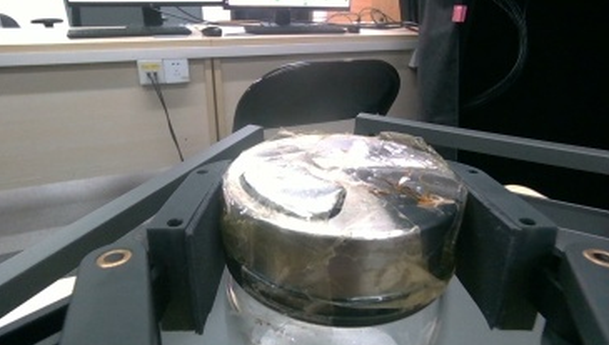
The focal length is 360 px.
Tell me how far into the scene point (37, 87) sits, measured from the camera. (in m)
Roughly 1.13m from the viewpoint.
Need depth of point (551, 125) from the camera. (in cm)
That's 131cm.
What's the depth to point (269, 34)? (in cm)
About 144cm from the camera.
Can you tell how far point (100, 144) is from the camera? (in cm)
I'd estimate 127cm.
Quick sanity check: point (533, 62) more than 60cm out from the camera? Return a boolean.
True
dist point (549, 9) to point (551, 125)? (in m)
Best guess: 0.40m.
